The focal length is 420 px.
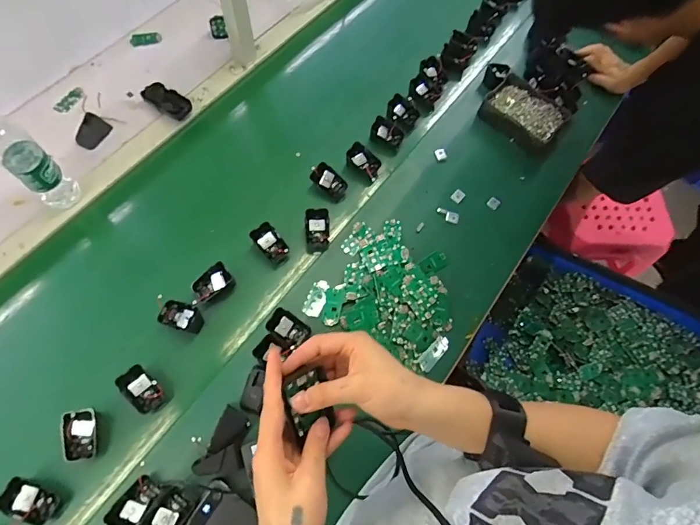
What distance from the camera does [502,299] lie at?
98.3cm

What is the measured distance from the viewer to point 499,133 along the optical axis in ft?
2.927

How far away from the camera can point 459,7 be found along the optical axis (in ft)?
3.426

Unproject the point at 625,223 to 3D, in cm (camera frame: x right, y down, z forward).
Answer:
(75.0, -10.7, 114.4)

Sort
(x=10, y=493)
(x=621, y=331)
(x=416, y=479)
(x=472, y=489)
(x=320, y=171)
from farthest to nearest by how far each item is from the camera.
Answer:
(x=621, y=331) → (x=320, y=171) → (x=10, y=493) → (x=416, y=479) → (x=472, y=489)

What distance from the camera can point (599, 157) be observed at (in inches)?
42.24

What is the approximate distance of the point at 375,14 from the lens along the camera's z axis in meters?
1.111

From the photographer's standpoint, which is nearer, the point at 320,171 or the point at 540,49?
the point at 320,171

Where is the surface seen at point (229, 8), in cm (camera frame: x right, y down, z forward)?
(-23.6, -49.9, 82.3)

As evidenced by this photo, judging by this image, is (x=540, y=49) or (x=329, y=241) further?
(x=540, y=49)

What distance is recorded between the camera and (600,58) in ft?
3.285

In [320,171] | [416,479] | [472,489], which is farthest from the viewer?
[320,171]

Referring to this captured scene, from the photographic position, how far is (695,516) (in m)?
0.195

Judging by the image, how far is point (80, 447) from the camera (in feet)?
1.984

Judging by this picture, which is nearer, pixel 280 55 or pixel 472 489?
pixel 472 489

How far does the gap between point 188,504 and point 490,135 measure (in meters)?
0.853

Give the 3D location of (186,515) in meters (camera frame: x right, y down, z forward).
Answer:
(-0.223, 0.345, 0.571)

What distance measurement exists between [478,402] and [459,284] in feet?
1.321

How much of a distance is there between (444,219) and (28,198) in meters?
0.781

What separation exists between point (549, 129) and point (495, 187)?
19.0 centimetres

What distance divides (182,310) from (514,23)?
1.031m

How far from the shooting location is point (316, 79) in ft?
3.192

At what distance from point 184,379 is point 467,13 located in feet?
3.383
